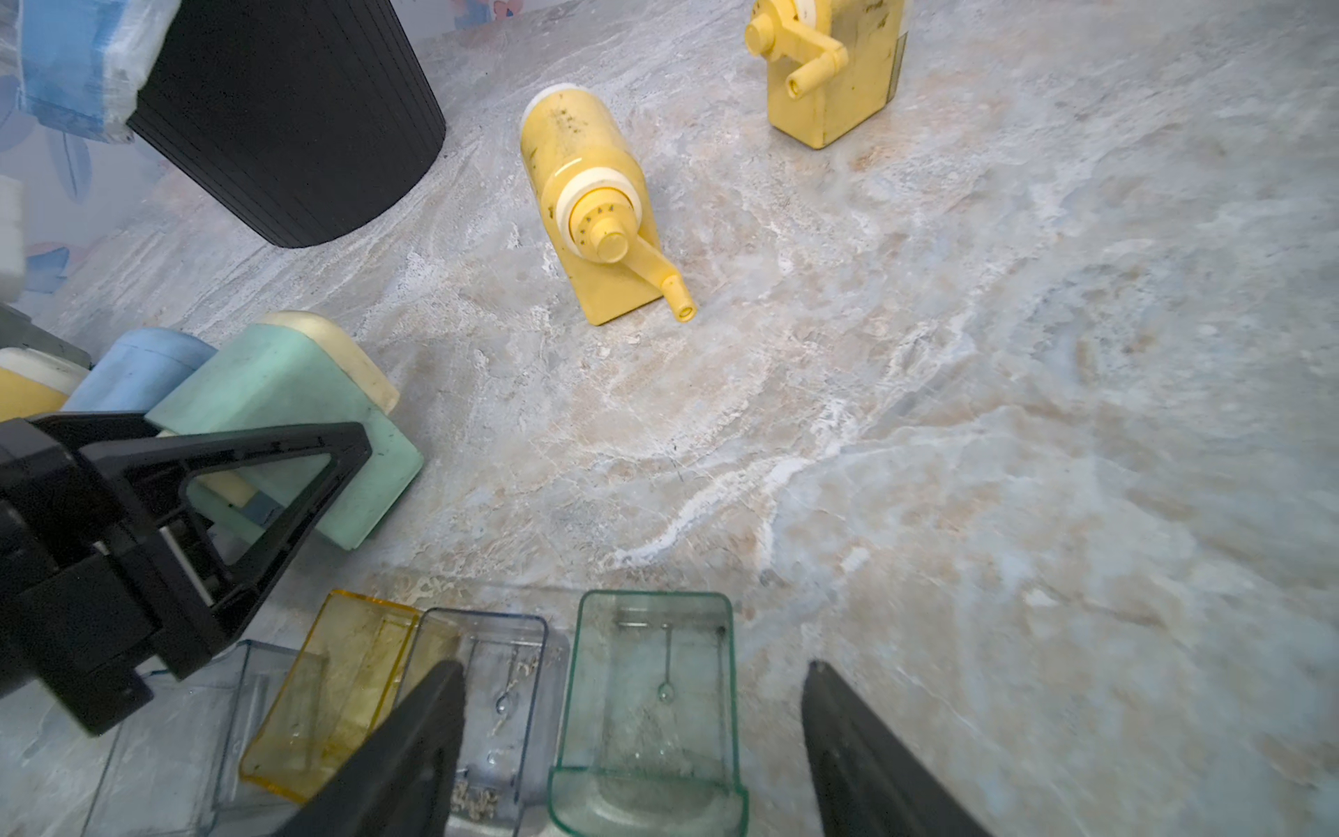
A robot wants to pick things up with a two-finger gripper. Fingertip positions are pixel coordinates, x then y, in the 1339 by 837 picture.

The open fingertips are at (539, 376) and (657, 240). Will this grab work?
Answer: No

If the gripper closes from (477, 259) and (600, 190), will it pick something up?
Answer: No

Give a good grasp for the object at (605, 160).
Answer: [[529, 243], [662, 173]]

